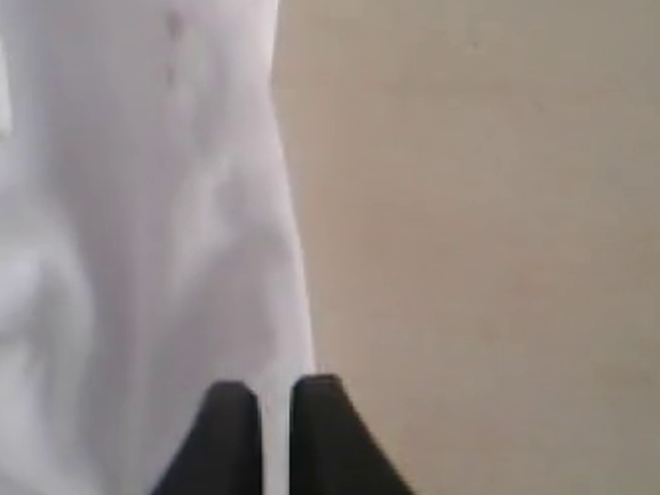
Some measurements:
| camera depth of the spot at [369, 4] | 192 millimetres |
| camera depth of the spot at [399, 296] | 197 millimetres |
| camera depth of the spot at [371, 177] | 196 millimetres |
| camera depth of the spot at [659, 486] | 197 millimetres |
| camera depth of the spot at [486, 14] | 191 millimetres |
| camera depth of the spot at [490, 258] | 196 millimetres |
